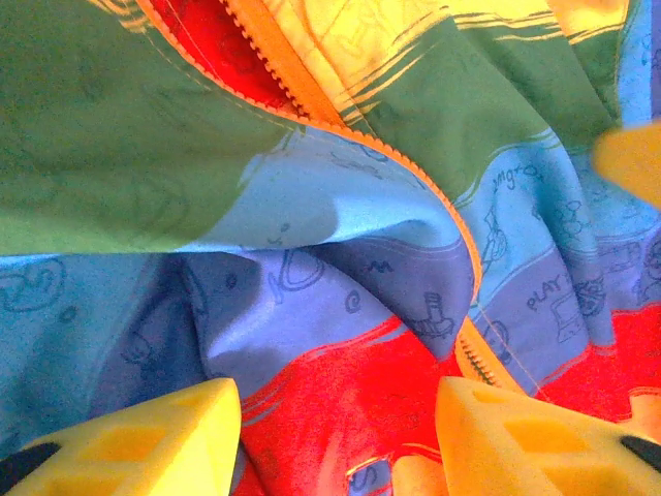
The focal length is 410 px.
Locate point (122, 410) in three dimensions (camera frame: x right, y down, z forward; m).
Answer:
(-0.039, 0.031, 0.075)

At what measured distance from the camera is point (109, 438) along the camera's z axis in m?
0.069

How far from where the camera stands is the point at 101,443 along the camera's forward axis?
0.218ft

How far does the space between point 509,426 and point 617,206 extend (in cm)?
17.4

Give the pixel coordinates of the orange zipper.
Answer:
(454, 219)

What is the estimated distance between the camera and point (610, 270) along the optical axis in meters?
0.207

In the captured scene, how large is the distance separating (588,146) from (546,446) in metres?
0.156

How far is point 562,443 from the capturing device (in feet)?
0.227

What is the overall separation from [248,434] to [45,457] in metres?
0.056

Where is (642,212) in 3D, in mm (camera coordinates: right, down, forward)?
(158, -18, 204)

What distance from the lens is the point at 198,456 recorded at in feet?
0.228

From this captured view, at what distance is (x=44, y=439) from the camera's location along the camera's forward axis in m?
0.067

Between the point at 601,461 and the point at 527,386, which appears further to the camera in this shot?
the point at 527,386

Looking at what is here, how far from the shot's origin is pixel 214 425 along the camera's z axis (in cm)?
7.8

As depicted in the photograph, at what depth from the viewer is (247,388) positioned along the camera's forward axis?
0.351 ft
